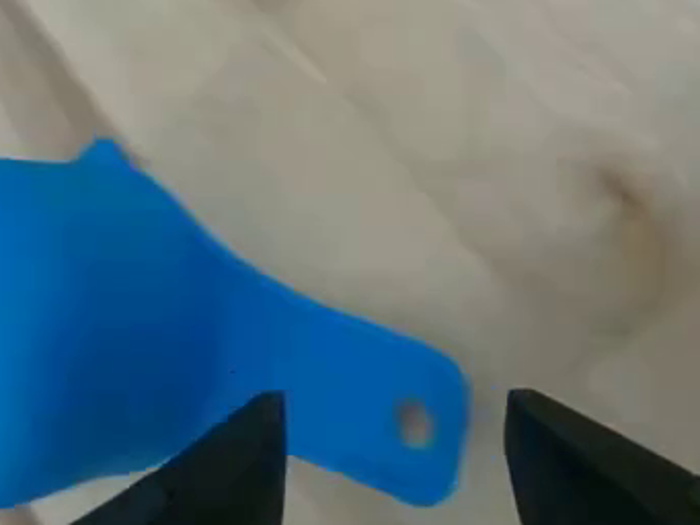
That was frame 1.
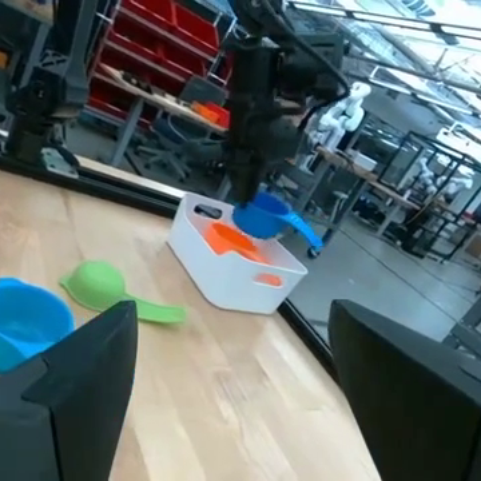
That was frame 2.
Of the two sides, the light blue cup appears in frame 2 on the left.
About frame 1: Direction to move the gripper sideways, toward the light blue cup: left.
